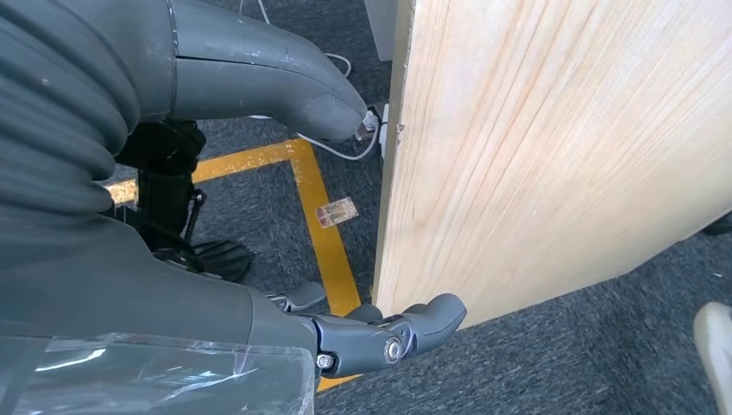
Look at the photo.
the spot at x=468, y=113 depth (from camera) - 0.189m
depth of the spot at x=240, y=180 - 0.868m
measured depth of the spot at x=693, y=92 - 0.241m
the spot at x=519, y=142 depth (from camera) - 0.226m
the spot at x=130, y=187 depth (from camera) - 0.816m
